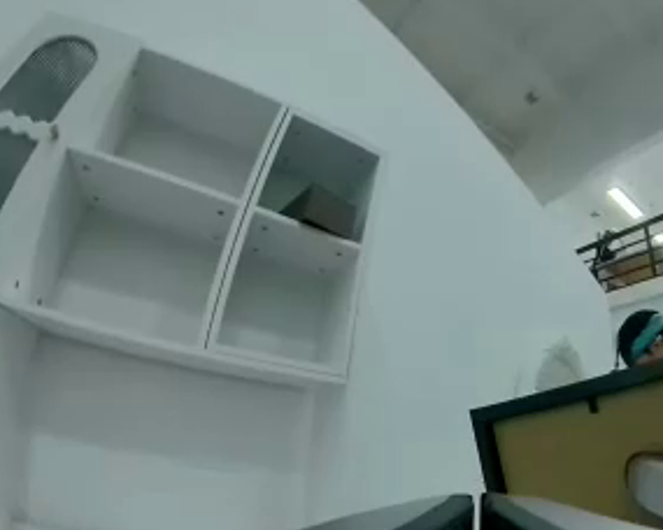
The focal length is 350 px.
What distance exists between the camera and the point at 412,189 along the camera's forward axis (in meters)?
1.46

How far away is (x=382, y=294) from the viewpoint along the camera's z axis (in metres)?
1.23

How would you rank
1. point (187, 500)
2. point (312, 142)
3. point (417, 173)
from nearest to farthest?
point (187, 500)
point (312, 142)
point (417, 173)

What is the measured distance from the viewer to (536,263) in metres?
1.70

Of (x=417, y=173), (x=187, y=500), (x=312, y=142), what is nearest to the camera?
(x=187, y=500)

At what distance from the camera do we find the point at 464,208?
1.57 metres

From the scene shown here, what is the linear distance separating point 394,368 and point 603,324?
5.759 ft

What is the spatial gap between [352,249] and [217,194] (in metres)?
0.36

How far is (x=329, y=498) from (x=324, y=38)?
5.693 ft

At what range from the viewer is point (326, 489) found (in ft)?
3.06

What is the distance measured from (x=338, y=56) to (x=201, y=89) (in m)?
0.74

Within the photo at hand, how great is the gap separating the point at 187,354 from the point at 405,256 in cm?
83.9

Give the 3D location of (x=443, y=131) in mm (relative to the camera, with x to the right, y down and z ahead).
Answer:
(513, -686, 1690)

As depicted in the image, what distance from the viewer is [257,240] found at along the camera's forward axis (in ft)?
3.42

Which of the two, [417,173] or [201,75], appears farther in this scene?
[417,173]

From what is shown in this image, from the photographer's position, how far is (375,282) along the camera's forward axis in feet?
4.05

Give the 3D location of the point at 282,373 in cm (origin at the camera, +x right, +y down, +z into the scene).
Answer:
(-11.8, 23.8, 80.6)

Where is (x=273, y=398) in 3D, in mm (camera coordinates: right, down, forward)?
(-177, 362, 984)

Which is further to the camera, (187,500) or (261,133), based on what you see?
(261,133)

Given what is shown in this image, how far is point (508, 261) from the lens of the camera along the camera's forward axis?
1587 mm

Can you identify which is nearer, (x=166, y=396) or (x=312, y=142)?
(x=166, y=396)

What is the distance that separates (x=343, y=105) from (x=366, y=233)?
69.4 cm

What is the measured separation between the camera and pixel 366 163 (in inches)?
44.01
